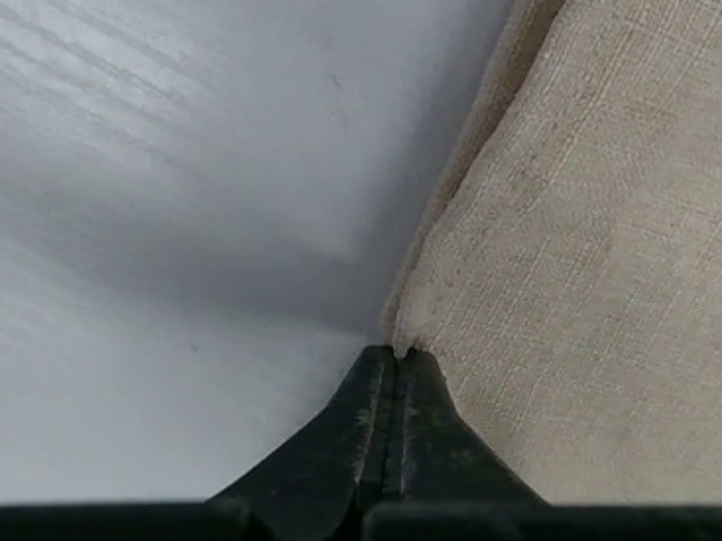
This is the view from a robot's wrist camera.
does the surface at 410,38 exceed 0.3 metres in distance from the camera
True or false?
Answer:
False
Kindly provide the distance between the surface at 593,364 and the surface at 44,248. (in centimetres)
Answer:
That's roughly 11.1 centimetres.
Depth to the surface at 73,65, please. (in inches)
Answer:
The camera is 5.2 inches from the surface at 73,65.
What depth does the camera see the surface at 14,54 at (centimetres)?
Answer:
The depth is 13.0 centimetres.
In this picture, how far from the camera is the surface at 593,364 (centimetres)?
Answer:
16.1 centimetres, roughly.
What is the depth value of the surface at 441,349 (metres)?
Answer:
Its depth is about 0.158 metres.
